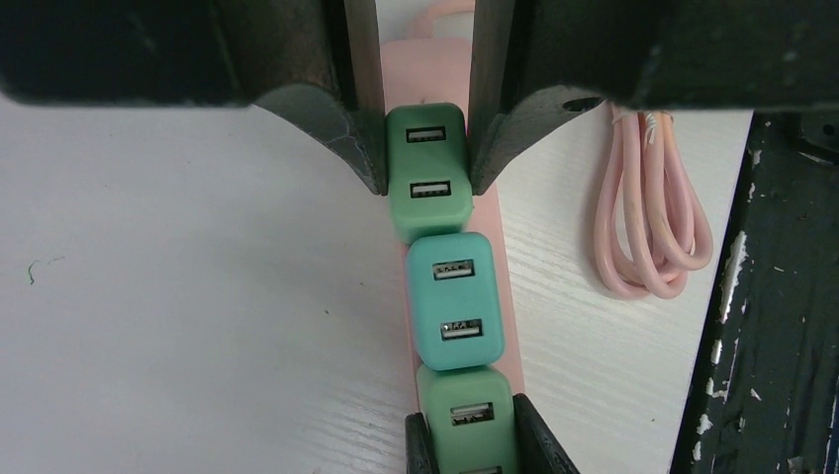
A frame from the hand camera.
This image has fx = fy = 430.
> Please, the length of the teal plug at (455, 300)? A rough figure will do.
Best guess, 4cm.
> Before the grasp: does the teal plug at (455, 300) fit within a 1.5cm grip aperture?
No
